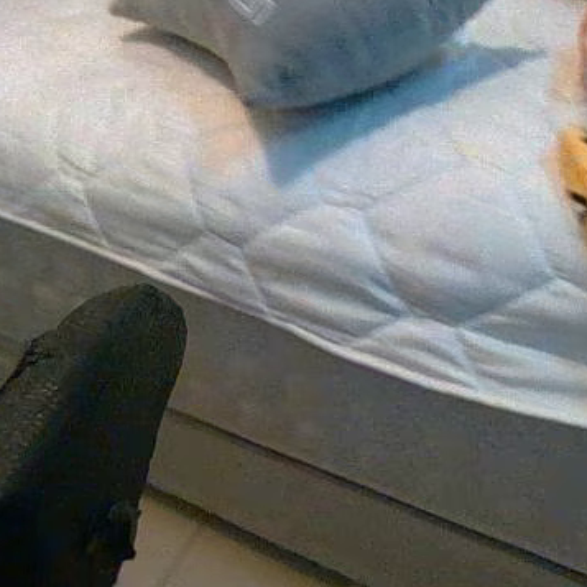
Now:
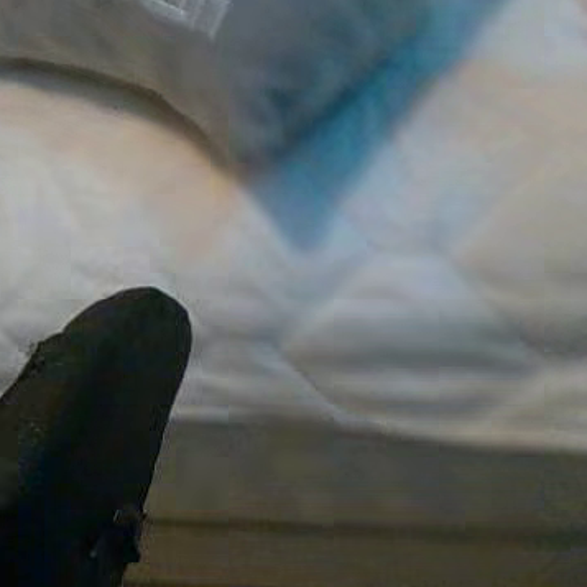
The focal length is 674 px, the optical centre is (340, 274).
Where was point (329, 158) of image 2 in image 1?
[322, 136]
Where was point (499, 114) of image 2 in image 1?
[444, 137]
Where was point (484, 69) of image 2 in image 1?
[453, 109]
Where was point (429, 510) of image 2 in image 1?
[332, 443]
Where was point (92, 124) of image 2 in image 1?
[195, 82]
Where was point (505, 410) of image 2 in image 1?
[372, 337]
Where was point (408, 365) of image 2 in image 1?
[318, 284]
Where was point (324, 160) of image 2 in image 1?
[319, 136]
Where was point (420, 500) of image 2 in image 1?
[324, 428]
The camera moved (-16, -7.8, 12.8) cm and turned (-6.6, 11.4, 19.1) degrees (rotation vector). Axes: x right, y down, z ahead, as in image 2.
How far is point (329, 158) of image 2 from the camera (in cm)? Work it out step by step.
Match in image 1: (322, 136)
Lens distortion: small
Corrected for the turn = (322, 136) rotated by (6.6, -11.4, -19.1) degrees = (124, 86)
Parallax in x = 124 − 329 = -205 px
Pixels from centre = 124 − 340 = -216 px
Depth = (focal length × move right − pixels from centre × move ahead) / parallax = (674 × (-16) − (-216) × 12.8) / (-205) = (-10784 − (-2764.8)) / (-205) = -8019.2 / (-205) = 39.1 cm
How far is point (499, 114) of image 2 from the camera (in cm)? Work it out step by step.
Match in image 1: (444, 137)
Lens distortion: small
Corrected for the turn = (444, 137) rotated by (6.6, -11.4, -19.1) degrees = (248, 51)
Parallax in x = 248 − 499 = -251 px
Pixels from centre = 248 − 340 = -92 px
Depth = (focal length × move right − pixels from centre × move ahead) / parallax = (674 × (-16) − (-92) × 12.8) / (-251) = (-10784 − (-1177.6)) / (-251) = -9606.4 / (-251) = 38.3 cm
